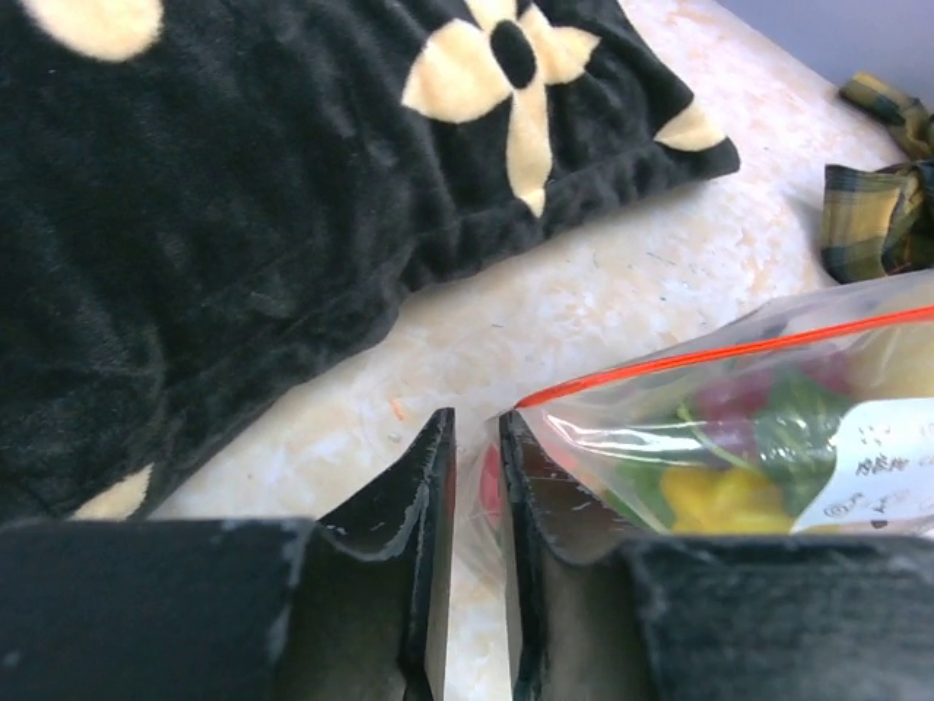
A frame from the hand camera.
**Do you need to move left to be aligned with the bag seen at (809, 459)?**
No

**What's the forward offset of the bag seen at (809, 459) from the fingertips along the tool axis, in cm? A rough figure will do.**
Around 1 cm

